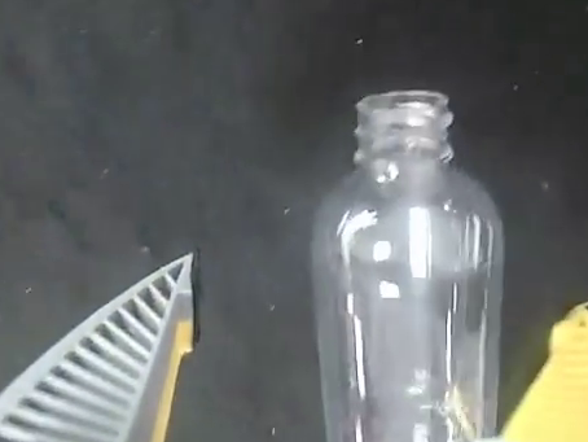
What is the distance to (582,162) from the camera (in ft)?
0.46

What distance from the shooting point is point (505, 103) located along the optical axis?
139 millimetres

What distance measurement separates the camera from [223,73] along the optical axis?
0.15 metres

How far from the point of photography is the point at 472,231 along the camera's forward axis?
0.474ft

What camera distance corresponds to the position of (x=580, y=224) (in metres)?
0.15

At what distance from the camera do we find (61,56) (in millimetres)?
155

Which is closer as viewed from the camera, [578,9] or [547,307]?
[578,9]

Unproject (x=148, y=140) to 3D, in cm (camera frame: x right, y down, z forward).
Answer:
(-4.0, -2.2, 16.0)

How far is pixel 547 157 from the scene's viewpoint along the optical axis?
0.466 ft

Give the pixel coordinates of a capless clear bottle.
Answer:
[406,279]

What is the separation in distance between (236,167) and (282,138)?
0.052 ft

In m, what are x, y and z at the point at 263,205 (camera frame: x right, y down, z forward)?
(-0.008, -0.004, 0.161)

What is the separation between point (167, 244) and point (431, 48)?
9.1cm

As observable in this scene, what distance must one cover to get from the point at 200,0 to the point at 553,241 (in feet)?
0.35

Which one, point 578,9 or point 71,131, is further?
point 71,131

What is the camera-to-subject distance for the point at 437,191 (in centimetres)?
14.3

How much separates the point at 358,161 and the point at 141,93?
6.1 cm
